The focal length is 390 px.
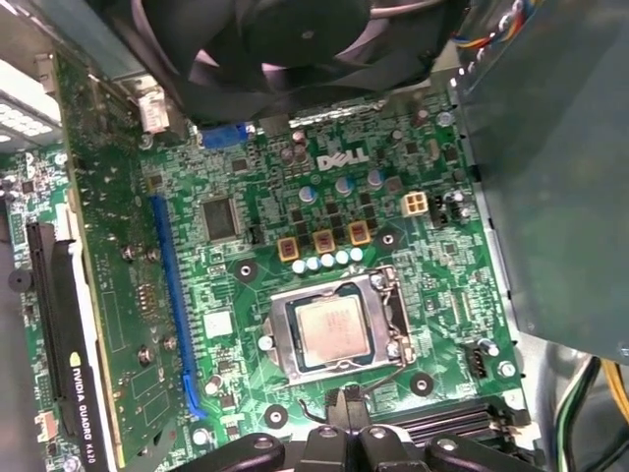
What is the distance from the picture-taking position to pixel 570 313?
15.7 cm

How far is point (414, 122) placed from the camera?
0.202 meters

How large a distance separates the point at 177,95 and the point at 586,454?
257 millimetres

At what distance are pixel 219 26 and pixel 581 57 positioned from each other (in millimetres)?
113

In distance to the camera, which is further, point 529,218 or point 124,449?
point 529,218

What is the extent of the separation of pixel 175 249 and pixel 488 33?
17.8 centimetres

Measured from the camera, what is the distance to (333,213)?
7.99 inches

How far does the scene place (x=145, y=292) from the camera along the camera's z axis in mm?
164

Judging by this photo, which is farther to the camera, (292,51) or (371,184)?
(371,184)

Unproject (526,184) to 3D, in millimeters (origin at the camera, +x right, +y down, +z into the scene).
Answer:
(93, -25, 169)

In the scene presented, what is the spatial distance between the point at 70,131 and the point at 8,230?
0.107m

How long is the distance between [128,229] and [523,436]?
0.197 metres

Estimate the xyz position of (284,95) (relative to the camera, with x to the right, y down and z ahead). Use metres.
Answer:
(-0.012, -0.057, 0.152)

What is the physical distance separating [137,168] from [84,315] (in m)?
0.080

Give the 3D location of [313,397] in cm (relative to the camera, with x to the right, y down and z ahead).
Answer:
(-0.1, 7.9, 19.6)

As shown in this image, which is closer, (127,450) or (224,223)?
(127,450)

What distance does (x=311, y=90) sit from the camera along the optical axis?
15.2cm

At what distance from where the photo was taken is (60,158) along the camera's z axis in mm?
207

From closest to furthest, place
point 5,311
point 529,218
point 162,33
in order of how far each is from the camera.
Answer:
point 162,33
point 529,218
point 5,311

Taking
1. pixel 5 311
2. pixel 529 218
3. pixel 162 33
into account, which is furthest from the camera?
pixel 5 311

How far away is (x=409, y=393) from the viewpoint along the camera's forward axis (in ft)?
0.642

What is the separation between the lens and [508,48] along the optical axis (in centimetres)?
16.0

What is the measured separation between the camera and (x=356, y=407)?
5.30 inches
